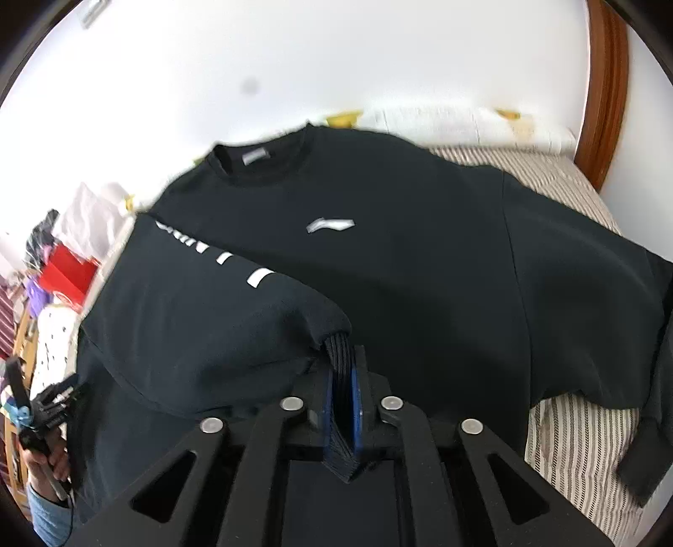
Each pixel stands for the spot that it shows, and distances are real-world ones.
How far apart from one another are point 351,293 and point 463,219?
119 millimetres

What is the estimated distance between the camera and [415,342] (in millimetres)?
163

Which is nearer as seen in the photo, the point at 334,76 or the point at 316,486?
the point at 316,486

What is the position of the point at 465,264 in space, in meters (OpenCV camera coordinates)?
(0.093, -0.016, 0.180)

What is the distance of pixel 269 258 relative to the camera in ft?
0.80

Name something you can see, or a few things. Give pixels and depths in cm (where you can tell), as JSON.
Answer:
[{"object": "white chest logo", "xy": [330, 224], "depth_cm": 25.0}, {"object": "round collar", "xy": [261, 164], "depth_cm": 32.9}, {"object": "black long-sleeved sweatshirt", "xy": [420, 269], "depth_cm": 19.1}, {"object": "striped bedspread", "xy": [584, 438]}, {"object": "sleeve", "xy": [202, 302]}]

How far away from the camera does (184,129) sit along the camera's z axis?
0.35 metres

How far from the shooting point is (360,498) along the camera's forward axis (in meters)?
0.10

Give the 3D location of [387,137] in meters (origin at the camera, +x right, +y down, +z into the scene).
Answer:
(0.058, -0.189, 0.290)

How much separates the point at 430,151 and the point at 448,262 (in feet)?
0.67

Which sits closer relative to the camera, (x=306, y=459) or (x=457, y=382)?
(x=306, y=459)

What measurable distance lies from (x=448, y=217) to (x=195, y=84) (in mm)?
434

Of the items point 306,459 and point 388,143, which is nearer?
point 306,459

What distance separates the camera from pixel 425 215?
0.727 feet

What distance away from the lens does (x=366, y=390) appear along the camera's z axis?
0.09 metres

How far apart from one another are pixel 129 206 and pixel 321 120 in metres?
0.47

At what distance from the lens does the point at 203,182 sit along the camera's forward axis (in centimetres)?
35.0

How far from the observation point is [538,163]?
0.835ft
